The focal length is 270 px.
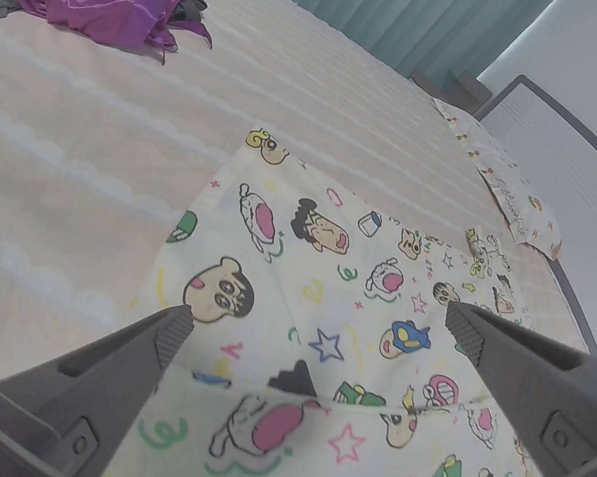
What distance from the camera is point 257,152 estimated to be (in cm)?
24.7

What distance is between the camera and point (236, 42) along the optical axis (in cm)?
36.6

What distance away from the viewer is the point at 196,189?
204 millimetres

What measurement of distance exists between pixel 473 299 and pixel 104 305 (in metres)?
0.41

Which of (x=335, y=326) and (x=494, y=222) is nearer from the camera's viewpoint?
(x=335, y=326)

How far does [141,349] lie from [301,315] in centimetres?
13.2

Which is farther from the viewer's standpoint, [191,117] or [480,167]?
[480,167]

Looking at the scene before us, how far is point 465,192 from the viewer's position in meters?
0.58

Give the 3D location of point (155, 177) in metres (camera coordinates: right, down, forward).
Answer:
(-0.110, -0.042, 0.188)

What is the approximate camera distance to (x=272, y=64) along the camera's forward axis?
0.39 metres

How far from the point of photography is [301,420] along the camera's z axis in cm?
13.8

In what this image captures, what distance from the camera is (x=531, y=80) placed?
38.06 inches

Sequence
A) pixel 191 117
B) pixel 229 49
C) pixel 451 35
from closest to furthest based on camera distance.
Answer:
pixel 191 117 < pixel 229 49 < pixel 451 35

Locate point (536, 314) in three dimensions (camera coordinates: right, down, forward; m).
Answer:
(0.496, 0.192, 0.453)

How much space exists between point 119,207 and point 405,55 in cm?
165.4

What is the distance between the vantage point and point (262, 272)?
19.5cm

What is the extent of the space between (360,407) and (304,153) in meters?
0.26

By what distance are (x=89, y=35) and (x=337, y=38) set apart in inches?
34.55

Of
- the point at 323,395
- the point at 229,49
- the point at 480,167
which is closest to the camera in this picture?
the point at 323,395

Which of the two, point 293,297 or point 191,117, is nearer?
point 293,297

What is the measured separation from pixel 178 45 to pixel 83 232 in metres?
0.29

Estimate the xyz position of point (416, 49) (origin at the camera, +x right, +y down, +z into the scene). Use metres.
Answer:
(0.688, -1.067, 1.206)

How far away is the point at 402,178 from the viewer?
0.41m
